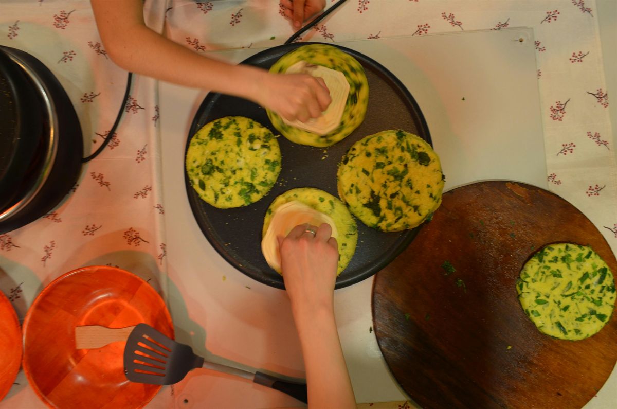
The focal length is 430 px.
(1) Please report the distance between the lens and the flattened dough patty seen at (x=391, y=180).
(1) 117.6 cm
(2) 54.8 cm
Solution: 2
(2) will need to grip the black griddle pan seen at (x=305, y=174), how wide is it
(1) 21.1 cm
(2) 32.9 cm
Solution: 2
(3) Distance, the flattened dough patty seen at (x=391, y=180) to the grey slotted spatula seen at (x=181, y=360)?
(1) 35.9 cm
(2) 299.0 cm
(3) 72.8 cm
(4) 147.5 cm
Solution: 1
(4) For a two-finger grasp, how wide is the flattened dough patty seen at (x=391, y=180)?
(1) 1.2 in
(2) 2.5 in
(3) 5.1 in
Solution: 3
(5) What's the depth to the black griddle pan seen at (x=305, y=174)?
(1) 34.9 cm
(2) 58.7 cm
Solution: 2
